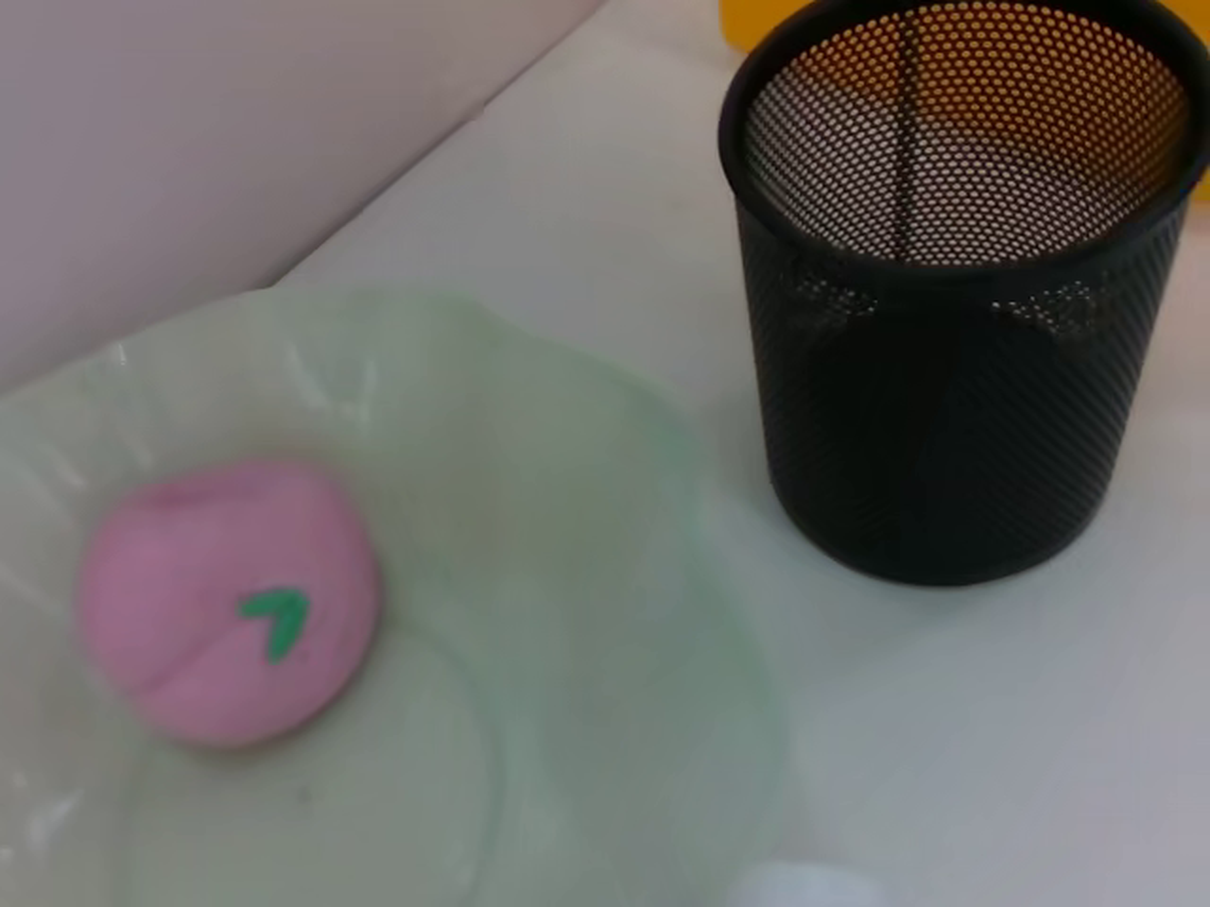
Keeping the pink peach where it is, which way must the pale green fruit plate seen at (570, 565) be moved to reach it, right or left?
left
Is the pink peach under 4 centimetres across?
no
